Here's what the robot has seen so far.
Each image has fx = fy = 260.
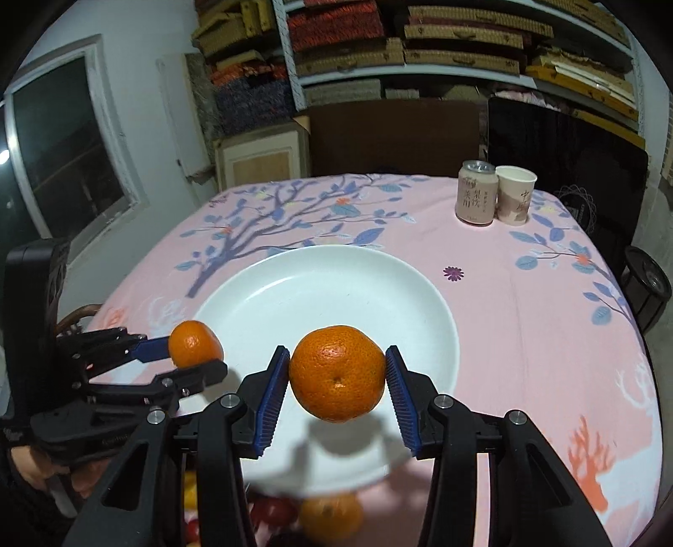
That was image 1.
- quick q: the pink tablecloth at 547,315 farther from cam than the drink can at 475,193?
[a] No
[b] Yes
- [a]
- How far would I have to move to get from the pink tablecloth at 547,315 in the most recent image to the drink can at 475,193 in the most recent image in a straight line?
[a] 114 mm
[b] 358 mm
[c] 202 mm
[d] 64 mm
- [c]
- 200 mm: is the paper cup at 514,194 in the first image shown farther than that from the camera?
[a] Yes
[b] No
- [a]
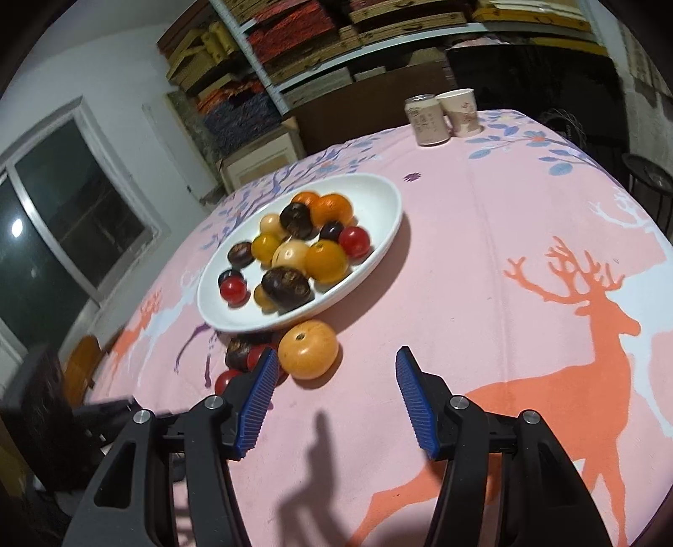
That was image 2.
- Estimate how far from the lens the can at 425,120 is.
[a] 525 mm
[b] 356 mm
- [b]
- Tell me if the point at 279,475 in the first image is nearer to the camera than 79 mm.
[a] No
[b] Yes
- [a]
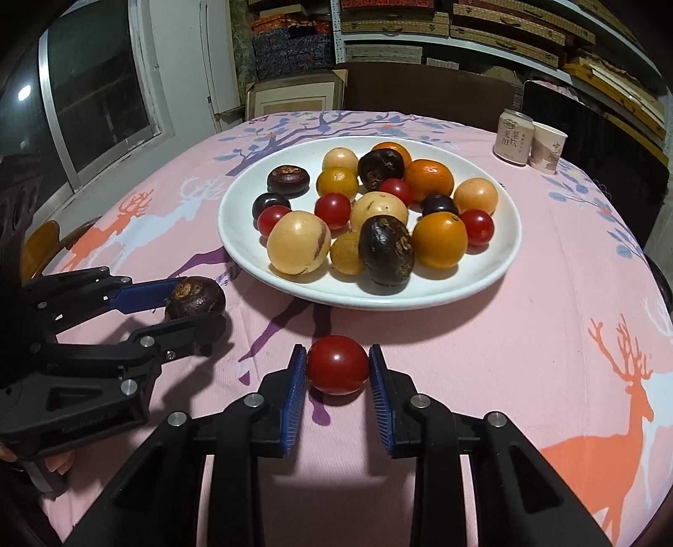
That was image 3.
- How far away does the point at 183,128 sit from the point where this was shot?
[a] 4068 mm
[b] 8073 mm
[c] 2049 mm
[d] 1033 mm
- [d]
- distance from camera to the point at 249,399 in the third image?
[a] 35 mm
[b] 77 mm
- [b]
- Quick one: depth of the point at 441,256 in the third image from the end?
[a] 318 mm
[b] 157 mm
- [a]
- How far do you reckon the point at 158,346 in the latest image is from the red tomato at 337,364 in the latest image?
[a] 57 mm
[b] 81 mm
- [b]
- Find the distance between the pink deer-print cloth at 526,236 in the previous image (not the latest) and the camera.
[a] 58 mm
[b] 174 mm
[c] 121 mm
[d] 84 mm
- [b]
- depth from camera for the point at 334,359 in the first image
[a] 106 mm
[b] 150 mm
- [a]
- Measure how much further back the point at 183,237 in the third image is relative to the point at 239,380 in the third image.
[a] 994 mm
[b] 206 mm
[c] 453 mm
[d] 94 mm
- [d]
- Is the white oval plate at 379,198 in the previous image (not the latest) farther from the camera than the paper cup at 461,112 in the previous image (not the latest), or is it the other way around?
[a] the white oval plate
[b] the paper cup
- [b]
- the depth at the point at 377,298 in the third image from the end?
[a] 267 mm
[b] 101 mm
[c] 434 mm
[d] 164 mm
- [a]
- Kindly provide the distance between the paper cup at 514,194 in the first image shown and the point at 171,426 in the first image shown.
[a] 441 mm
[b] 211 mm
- [a]
